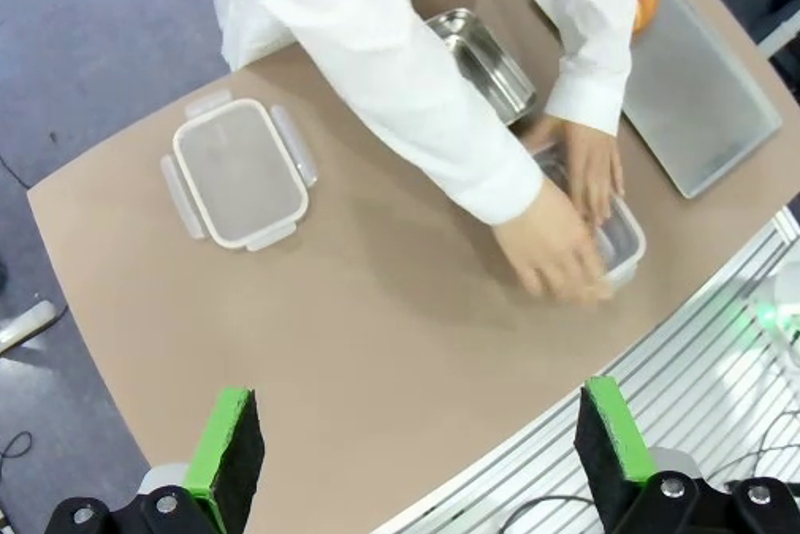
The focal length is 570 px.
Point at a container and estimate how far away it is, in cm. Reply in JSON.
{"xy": [480, 56], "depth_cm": 79.5}
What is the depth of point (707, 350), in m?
0.89
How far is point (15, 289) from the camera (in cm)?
144.1
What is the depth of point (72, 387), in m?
1.41
